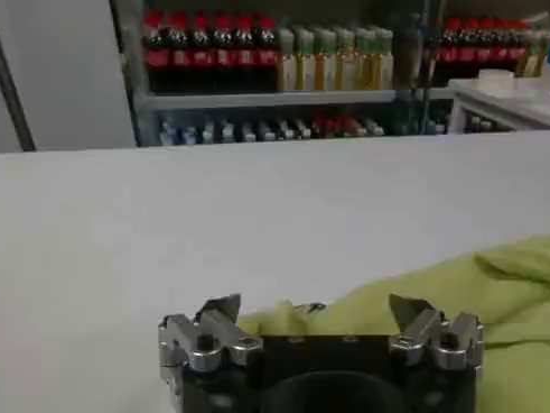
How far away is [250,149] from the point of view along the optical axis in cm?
60.6

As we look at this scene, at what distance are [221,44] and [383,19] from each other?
63.9 cm

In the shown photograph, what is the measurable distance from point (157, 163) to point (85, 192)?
115 mm

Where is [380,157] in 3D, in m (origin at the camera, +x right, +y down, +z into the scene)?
(0.165, -0.076, 0.574)

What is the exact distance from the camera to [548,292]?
0.929 ft

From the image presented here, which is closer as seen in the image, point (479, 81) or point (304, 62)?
point (479, 81)

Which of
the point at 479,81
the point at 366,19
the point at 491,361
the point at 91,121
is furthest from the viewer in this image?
the point at 91,121

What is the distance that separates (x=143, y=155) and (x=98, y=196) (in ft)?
0.46

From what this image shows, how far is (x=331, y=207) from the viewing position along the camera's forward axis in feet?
1.43

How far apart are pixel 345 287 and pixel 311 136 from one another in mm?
1157

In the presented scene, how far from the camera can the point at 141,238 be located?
38.0 centimetres

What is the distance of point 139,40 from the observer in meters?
1.22

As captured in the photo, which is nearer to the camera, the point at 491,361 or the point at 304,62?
the point at 491,361

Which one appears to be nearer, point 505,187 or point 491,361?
point 491,361

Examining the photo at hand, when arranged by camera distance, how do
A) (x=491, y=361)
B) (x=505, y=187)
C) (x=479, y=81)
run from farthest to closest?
(x=479, y=81) → (x=505, y=187) → (x=491, y=361)

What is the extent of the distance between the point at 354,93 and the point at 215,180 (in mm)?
967

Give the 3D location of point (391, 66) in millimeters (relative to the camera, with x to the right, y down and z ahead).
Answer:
(423, -506, 1325)

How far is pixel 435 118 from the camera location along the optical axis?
4.894 feet

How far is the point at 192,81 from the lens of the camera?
127.9 centimetres

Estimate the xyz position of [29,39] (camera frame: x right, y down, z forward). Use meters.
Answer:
(-1.039, -0.705, 1.621)

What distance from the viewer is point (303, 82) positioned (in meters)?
1.30

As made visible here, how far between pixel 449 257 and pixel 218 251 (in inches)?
8.69

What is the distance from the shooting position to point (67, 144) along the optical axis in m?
1.83
